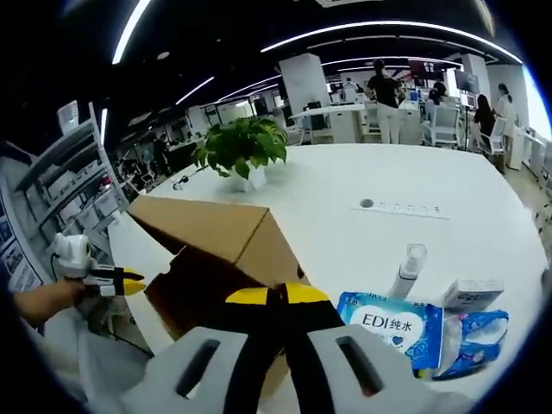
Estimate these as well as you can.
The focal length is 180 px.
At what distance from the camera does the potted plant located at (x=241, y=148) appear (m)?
0.60
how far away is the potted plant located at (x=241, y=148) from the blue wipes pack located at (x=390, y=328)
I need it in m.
0.63
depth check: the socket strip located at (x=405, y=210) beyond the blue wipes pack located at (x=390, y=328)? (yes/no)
Yes
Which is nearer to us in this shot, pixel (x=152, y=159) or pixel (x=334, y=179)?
pixel (x=334, y=179)
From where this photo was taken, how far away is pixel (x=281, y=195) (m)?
0.63
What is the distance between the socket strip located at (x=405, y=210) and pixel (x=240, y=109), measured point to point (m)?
6.19
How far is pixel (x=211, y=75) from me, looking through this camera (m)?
4.03
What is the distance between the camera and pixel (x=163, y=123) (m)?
4.88
